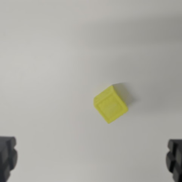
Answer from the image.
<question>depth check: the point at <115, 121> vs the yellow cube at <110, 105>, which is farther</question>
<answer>the point at <115, 121></answer>
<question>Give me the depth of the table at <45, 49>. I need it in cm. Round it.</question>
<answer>43 cm</answer>
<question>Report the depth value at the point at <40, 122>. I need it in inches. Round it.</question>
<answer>18 in</answer>
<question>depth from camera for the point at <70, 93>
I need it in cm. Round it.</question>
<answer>45 cm</answer>
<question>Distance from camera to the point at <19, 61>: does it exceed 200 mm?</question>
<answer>yes</answer>
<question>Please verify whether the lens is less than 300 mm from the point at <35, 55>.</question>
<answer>no</answer>
